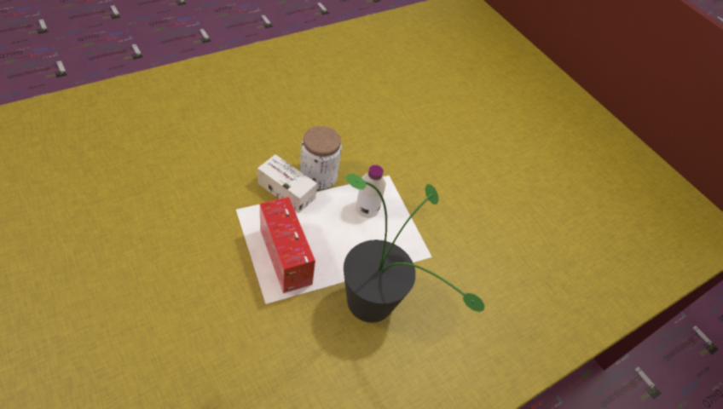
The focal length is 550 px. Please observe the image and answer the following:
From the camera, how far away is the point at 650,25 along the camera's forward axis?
1.342 m

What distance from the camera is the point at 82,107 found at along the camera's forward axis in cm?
128.5

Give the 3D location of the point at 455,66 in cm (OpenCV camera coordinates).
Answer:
(26.7, -39.0, 156.1)

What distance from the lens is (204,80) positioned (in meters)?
1.394

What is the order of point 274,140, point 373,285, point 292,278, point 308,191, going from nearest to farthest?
point 373,285
point 292,278
point 308,191
point 274,140

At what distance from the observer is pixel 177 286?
1044 mm

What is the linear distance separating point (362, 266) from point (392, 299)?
8.1 cm

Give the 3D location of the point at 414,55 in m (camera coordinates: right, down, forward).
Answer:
(0.151, -0.423, 1.567)

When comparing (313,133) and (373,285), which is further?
(313,133)

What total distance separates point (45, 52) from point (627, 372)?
2759 mm

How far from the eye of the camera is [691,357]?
1993 millimetres

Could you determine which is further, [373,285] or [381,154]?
[381,154]

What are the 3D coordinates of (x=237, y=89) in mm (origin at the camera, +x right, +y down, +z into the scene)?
(-312, -289, 1389)

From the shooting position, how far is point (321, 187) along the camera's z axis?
1215 millimetres

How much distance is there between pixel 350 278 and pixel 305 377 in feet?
0.633

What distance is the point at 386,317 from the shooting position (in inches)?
41.54

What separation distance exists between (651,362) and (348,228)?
141.5 centimetres

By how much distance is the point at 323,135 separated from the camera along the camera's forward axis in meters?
1.161

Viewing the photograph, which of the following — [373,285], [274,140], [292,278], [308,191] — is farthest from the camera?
[274,140]

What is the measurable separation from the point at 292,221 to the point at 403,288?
25.2 centimetres

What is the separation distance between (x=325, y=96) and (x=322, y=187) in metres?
0.311

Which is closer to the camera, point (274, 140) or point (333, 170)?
point (333, 170)

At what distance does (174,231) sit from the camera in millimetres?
1116
